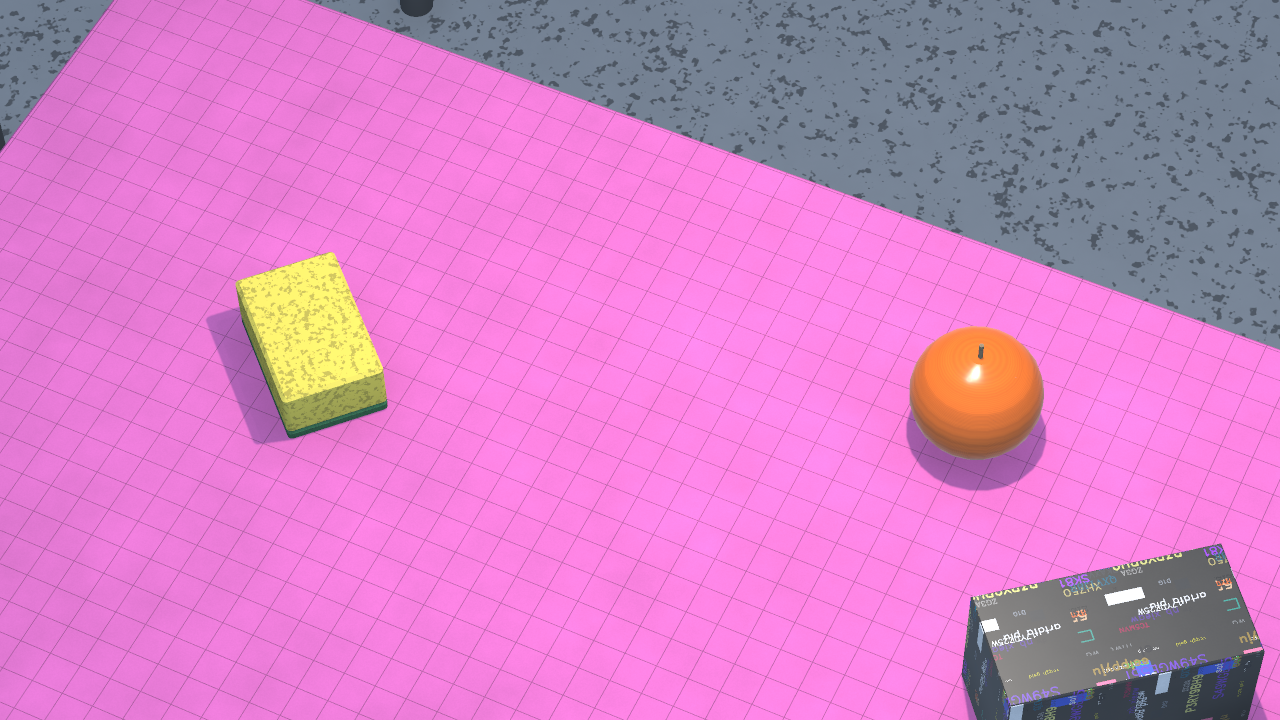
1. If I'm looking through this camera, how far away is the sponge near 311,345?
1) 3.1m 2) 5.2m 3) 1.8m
3
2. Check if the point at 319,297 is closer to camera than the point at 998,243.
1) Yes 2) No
1
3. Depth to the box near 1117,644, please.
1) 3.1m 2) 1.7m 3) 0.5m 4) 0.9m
2
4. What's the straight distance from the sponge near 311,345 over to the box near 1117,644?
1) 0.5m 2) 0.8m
1
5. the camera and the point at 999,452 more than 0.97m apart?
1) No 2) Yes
2
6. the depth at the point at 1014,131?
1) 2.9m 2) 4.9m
1
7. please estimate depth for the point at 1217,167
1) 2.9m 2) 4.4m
1
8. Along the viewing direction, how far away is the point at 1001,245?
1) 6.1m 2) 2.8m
2
